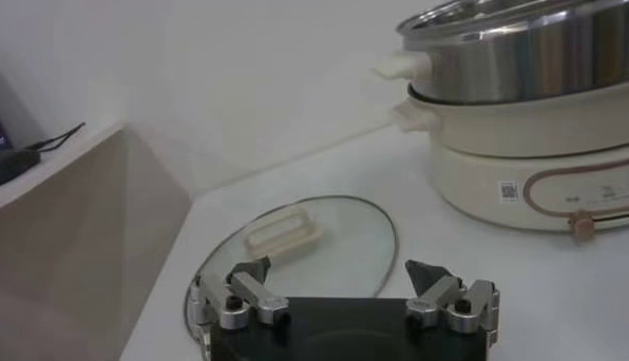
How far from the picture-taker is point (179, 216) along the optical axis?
0.79 m

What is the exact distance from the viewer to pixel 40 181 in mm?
455

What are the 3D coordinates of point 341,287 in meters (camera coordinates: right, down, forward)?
(0.030, 0.117, 0.378)

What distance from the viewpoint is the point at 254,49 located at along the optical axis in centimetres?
65.3

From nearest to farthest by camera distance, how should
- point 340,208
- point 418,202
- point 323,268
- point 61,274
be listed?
point 323,268
point 418,202
point 340,208
point 61,274

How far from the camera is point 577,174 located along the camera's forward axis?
0.29 m

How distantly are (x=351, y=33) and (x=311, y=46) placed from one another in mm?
80

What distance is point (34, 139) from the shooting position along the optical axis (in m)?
0.69

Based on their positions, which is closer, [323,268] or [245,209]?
[323,268]

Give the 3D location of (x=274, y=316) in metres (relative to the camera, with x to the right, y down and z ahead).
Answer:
(-0.017, 0.057, 0.146)

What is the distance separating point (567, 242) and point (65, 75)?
810mm

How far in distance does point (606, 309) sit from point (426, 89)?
9.56 inches

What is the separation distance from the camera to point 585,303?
0.27 metres

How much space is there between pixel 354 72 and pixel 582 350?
1.863 ft

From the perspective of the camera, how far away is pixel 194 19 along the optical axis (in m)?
0.62

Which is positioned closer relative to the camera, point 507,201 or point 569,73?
point 569,73

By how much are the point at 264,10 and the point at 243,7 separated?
0.123ft

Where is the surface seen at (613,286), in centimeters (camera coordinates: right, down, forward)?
(24.5, 8.7, 27.4)

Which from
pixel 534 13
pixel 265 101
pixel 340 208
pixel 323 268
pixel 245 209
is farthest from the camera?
pixel 265 101

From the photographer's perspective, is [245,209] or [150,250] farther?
[150,250]

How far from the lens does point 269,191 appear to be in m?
0.65

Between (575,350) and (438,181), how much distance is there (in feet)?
0.73

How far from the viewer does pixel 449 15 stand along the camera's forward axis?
44.6 centimetres
